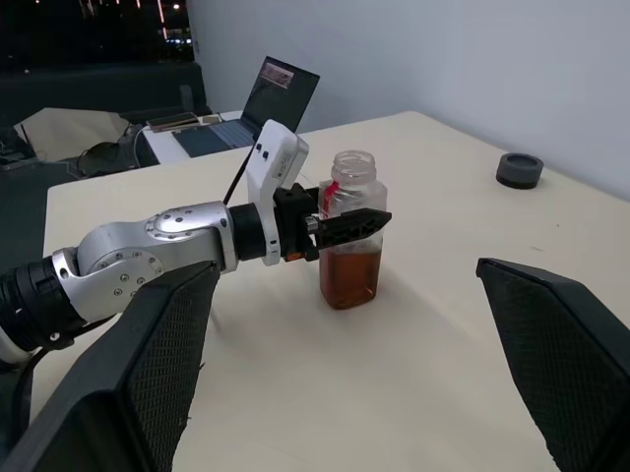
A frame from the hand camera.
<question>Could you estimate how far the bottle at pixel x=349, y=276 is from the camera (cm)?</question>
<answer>36.9 cm</answer>
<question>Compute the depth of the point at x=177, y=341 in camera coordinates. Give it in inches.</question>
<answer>2.9 in</answer>
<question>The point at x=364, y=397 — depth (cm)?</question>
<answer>31.3 cm</answer>
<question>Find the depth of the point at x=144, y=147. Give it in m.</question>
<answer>1.061 m</answer>
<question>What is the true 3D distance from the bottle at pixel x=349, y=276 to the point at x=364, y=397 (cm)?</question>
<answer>10.9 cm</answer>
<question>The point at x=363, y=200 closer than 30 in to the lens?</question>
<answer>Yep</answer>
